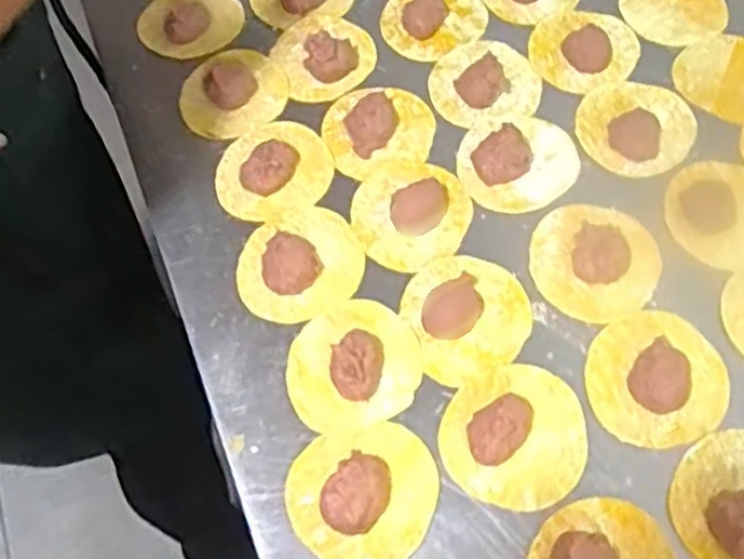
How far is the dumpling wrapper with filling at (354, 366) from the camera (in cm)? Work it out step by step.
Endpoints: (286, 366), (423, 366)
Physical span ~ 8.3 cm
Span in the image = 423 - 286 = 137 px
Focal length ~ 820 px
Distance from the camera = focal length * physical span / span in the image = 820 * 8.3 / 137 = 49.7 cm
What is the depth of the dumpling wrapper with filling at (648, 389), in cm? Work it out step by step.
Endpoints: (583, 382), (730, 382)
Physical span ~ 8.6 cm
Span in the image = 730 - 583 = 147 px
Distance from the camera = focal length * physical span / span in the image = 820 * 8.6 / 147 = 48.0 cm
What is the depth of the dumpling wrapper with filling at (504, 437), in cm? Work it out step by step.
Endpoints: (437, 439), (588, 439)
Physical span ~ 8.6 cm
Span in the image = 588 - 437 = 151 px
Distance from the camera = focal length * physical span / span in the image = 820 * 8.6 / 151 = 46.7 cm
